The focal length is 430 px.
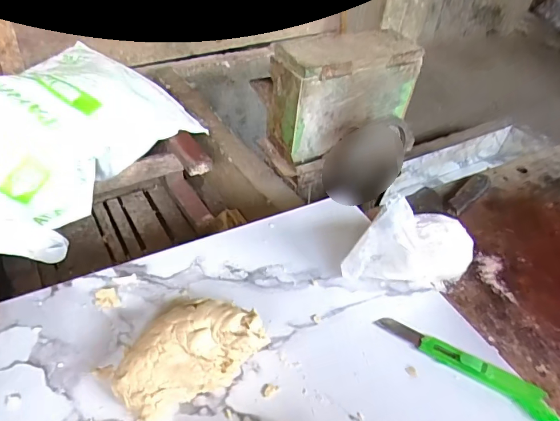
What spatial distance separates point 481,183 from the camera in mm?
713

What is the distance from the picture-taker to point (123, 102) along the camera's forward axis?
3.148ft

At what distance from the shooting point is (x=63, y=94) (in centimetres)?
87.5

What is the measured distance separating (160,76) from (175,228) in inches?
20.72

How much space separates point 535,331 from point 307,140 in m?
0.616

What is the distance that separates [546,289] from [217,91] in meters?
1.344

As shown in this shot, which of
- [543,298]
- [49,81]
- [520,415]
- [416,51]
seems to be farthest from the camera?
[416,51]

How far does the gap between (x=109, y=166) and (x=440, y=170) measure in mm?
1697

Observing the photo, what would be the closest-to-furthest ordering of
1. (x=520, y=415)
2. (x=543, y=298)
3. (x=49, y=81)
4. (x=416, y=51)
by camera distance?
(x=520, y=415) < (x=543, y=298) < (x=49, y=81) < (x=416, y=51)

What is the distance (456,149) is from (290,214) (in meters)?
1.767

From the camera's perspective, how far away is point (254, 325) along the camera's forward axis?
16.83 inches

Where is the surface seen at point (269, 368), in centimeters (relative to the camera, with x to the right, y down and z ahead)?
(-1.1, 16.7, 45.7)

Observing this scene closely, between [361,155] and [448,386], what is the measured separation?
768 millimetres

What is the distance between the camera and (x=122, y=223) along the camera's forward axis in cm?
114.1

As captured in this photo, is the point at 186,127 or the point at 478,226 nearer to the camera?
the point at 478,226

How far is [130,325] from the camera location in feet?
1.586

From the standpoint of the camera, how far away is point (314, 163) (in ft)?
3.395

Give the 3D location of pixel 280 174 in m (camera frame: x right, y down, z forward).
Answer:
(0.001, -0.087, 1.047)

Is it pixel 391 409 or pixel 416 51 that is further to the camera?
pixel 416 51

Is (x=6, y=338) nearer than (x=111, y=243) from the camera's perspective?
Yes

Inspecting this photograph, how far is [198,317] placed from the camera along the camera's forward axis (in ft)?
1.397

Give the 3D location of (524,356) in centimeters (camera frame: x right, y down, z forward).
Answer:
(28.6, 17.0, 50.2)

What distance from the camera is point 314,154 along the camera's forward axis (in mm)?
1029
